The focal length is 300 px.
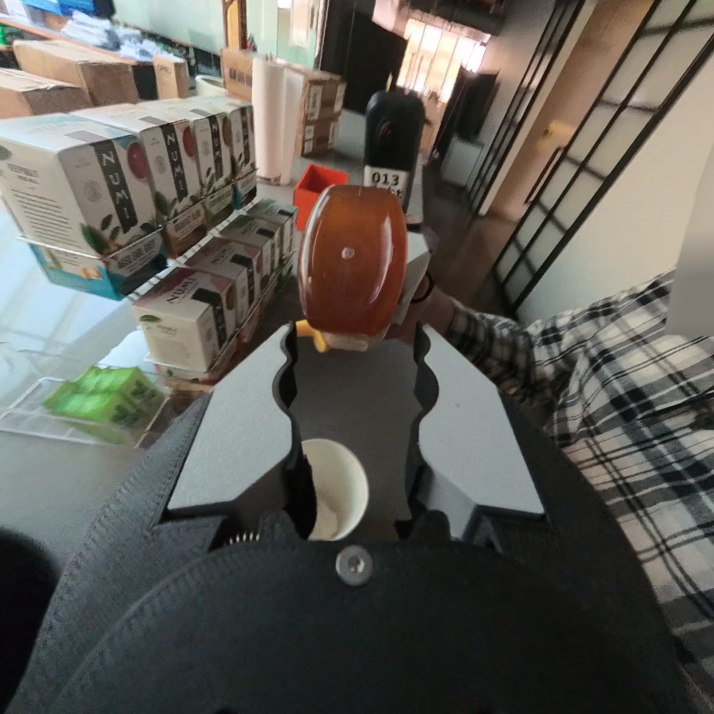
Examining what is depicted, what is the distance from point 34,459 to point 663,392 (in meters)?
0.60

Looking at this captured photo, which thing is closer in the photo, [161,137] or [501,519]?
[501,519]

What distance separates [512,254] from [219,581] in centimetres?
384.4

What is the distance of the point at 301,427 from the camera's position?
0.42 metres

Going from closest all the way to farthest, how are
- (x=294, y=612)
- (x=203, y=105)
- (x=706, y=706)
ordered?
(x=294, y=612), (x=706, y=706), (x=203, y=105)

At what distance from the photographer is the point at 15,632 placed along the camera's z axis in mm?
226

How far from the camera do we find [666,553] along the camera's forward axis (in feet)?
0.60

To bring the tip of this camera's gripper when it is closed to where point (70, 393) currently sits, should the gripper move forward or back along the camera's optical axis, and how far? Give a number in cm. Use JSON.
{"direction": "forward", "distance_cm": 17.4}

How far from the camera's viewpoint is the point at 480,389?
93 millimetres

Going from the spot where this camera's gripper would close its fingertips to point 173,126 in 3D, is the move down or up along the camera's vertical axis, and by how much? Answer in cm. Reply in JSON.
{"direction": "up", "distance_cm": 23.0}

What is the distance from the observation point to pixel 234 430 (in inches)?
3.09

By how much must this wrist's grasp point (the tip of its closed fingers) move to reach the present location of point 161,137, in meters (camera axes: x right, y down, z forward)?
(-0.200, -0.208, 0.154)

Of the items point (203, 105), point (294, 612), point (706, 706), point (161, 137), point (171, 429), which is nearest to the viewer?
point (294, 612)

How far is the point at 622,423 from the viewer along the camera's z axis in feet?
0.81

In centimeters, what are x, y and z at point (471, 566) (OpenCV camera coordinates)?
(1.9, 3.4, 4.9)

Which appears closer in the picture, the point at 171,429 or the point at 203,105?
the point at 171,429

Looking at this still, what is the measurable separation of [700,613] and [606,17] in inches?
202.87

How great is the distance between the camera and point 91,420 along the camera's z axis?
309mm

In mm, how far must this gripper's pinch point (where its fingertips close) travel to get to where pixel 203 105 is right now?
461

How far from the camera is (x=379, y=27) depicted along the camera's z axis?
12.665 feet

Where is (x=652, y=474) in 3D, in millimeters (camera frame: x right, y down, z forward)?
(207, 82, 210)

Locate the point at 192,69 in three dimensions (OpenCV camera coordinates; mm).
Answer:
(-2325, -4068, 4242)

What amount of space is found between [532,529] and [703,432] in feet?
0.82

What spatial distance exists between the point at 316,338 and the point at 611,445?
0.25 metres

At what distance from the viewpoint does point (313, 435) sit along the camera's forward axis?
0.41 meters

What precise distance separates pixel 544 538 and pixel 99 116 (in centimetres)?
44.7

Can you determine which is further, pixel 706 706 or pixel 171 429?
pixel 706 706
